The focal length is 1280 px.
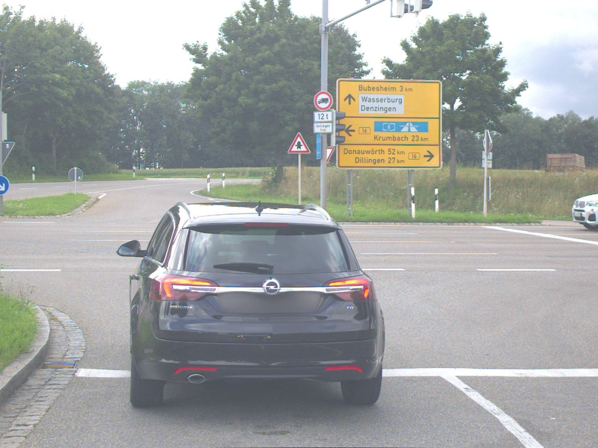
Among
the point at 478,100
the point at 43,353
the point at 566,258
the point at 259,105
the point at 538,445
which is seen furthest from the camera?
the point at 259,105

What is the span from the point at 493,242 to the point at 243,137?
39.4m

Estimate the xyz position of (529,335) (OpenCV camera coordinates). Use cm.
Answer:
(259, 124, 1443)

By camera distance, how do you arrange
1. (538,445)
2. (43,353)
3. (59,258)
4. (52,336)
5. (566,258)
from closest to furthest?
1. (538,445)
2. (43,353)
3. (52,336)
4. (59,258)
5. (566,258)

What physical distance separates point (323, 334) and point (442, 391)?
2.10m

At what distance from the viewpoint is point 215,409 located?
28.2 ft

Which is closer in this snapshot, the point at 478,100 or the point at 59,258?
the point at 59,258

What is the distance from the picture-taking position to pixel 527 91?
58284 millimetres

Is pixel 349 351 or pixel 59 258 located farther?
pixel 59 258

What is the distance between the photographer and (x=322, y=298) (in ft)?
27.7

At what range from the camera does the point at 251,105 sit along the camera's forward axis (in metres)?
68.4

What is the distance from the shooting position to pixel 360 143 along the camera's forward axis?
132 feet

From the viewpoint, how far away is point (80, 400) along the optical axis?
31.1 ft

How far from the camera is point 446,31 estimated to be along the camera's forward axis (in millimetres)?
57761

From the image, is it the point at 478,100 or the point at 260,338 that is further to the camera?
the point at 478,100

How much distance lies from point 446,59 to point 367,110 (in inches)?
662

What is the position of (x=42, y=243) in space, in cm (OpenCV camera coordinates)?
(-553, 41, 2761)

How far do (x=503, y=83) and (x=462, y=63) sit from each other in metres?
2.12

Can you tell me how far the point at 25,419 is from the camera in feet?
28.6

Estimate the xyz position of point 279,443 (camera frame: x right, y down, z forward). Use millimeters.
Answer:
(-119, 1358, 7958)

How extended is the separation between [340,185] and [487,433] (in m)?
55.3

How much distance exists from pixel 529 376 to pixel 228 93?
58.6 metres

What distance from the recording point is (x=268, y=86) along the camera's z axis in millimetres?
68542
